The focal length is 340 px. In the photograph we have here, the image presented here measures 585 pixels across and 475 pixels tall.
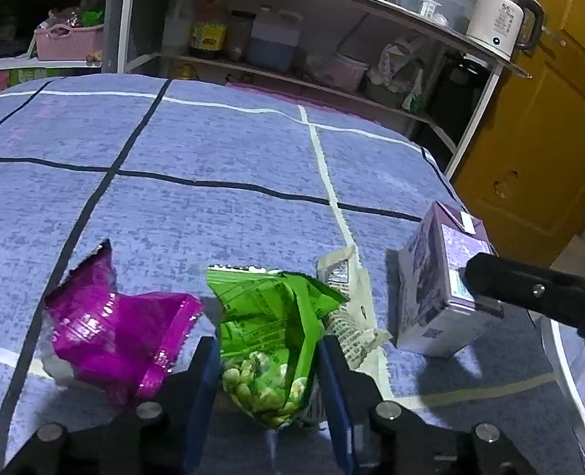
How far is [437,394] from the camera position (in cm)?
15.2

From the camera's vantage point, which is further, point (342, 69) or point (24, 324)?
point (342, 69)

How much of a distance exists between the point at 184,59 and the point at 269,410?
1.16 meters

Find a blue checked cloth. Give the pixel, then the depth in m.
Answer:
[216,144], 0.283 m

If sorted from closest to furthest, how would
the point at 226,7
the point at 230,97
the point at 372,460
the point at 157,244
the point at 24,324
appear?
1. the point at 372,460
2. the point at 24,324
3. the point at 157,244
4. the point at 230,97
5. the point at 226,7

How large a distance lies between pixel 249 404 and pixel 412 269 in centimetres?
12.5

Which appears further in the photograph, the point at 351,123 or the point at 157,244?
the point at 351,123

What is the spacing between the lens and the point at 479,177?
3.590 ft

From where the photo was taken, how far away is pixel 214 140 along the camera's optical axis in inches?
11.32

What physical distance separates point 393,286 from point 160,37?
44.74 inches

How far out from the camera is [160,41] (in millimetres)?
944

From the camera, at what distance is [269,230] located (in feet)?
0.70

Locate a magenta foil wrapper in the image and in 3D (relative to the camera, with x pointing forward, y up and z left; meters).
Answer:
(123, 336), at (0.104, -0.034, 0.058)

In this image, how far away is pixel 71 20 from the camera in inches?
24.74

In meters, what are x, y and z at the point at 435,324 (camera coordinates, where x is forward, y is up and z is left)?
(0.147, -0.040, -0.068)

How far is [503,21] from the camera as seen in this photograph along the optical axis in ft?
2.08

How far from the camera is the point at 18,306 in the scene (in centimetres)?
12.1

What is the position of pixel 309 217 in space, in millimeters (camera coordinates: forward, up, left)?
(234, 13, -12)

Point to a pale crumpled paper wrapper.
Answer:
[354, 295]

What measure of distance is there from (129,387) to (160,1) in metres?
1.17

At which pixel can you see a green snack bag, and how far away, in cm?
(272, 342), 12.1 cm
